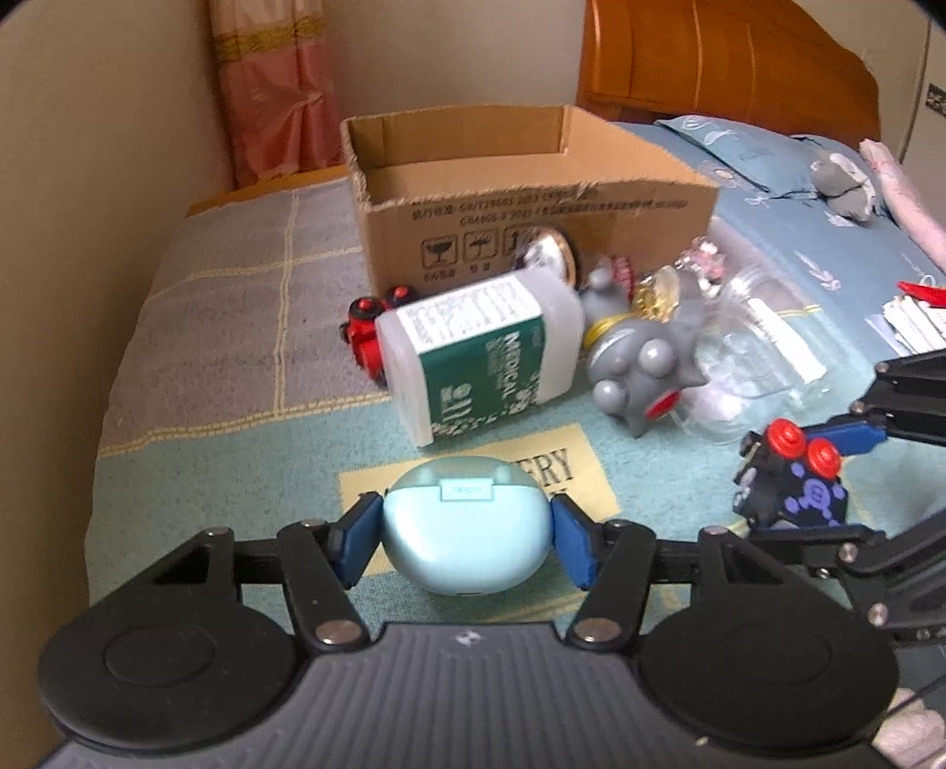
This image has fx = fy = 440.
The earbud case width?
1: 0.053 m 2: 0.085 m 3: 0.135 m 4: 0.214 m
1
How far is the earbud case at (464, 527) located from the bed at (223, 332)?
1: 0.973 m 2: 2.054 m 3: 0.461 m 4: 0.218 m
4
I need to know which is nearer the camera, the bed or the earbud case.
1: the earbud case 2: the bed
1
